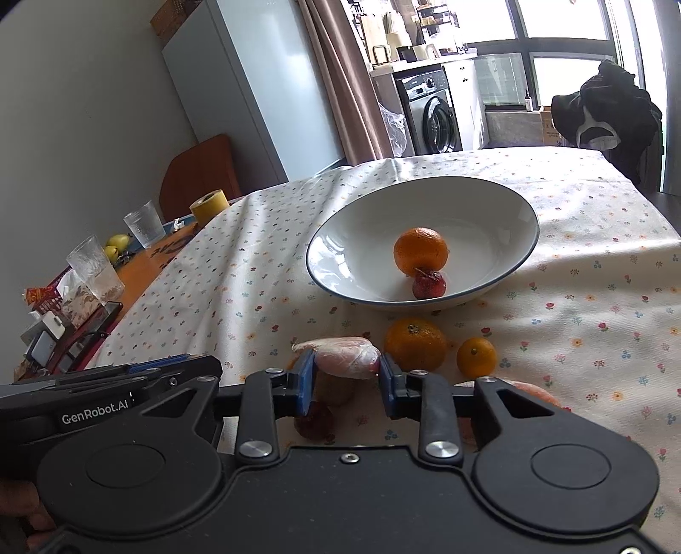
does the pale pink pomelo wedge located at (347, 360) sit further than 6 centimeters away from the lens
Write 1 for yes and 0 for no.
1
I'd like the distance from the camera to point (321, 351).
About 13.4 centimeters.
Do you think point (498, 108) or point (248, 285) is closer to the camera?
Point (248, 285).
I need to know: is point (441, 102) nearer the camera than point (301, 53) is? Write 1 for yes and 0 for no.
0
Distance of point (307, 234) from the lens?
About 39.7 centimeters.
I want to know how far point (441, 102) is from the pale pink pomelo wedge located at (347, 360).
About 207.7 centimeters.
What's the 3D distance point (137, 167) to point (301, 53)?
About 84.7 centimeters.
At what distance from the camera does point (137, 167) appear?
About 110.7 centimeters.
